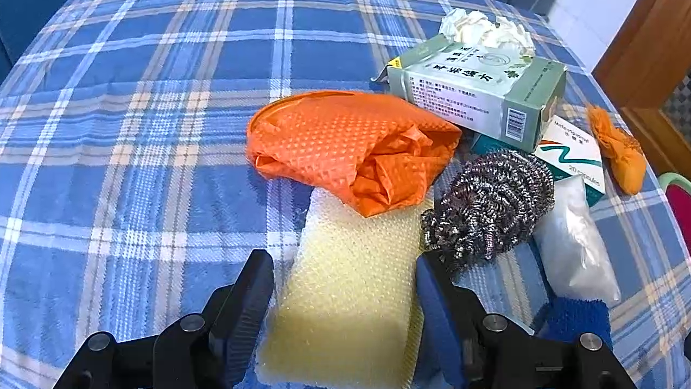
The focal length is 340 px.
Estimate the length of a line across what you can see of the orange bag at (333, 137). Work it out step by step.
Real span ≈ 8.1 cm
Edge pixels: (261, 108), (435, 179)
Span in pixels = √((435 − 261)² + (179 − 108)²) = 188 px
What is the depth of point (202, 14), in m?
0.226
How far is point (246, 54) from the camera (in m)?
0.201
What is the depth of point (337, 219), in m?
0.119
